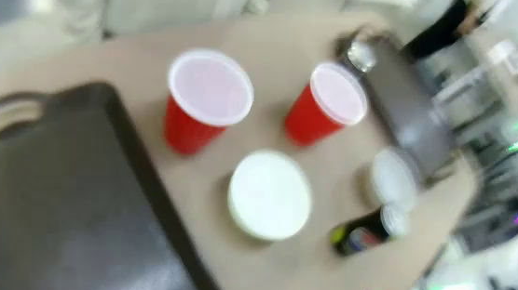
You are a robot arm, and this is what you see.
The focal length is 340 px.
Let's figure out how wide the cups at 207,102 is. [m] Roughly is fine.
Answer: Something like 0.09 meters.
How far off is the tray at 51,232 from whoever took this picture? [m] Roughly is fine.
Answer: Roughly 0.32 meters from the viewpoint.
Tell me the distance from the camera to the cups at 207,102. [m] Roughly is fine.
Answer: The depth is 0.39 meters.
